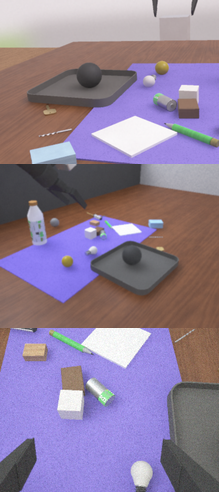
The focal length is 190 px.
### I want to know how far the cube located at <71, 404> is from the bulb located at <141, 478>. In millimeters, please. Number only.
148

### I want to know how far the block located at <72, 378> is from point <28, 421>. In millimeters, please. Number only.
106

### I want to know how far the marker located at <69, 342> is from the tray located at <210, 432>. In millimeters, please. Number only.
307

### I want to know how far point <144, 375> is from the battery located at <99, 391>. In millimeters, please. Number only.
101

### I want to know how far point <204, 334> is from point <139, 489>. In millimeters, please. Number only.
353

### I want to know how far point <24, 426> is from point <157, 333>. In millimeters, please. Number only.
331

